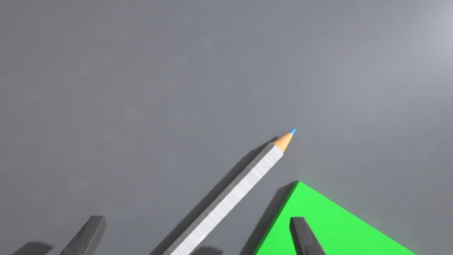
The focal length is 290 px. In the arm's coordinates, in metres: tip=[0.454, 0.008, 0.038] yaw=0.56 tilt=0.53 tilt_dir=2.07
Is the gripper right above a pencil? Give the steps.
Pencil: pixel (229, 197)
Going straight down, the gripper lands at: (199, 212)
Error right in the picture: about 0.014 m
Error up in the picture: about 0.010 m
Picture right, in the arm's axes = (cos(yaw), sin(yaw)) = (cos(0.56), sin(0.56)) = (0.847, 0.531)
Picture up, in the arm's axes = (-sin(yaw), cos(yaw)) = (-0.531, 0.847)
Move = error right * picture right + error up * picture up = 0.014 * (0.847, 0.531) + 0.010 * (-0.531, 0.847) = (0.007, 0.016) m
Goal = tip + move = (0.454, 0.008) + (0.007, 0.016) = (0.461, 0.024) m
Distance to move = sqrt(0.007^2 + 0.016^2) = 0.017 m
Lined up (within 0.02 m)? 0.017 < 0.02, so yes
